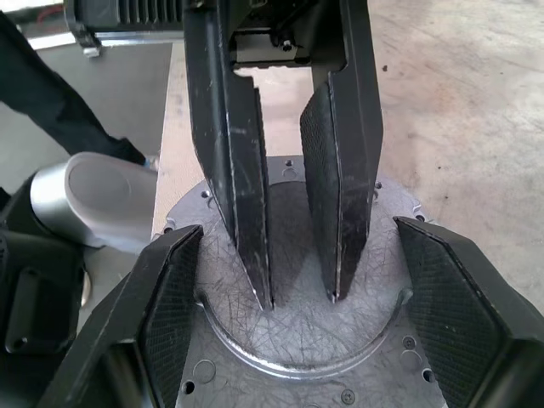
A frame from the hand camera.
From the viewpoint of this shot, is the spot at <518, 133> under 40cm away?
yep

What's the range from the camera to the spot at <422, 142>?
about 17.2cm

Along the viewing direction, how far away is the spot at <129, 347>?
about 5.8cm

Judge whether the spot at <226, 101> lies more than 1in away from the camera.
yep

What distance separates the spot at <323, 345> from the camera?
about 8.5cm

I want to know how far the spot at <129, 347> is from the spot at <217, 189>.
about 3.5cm

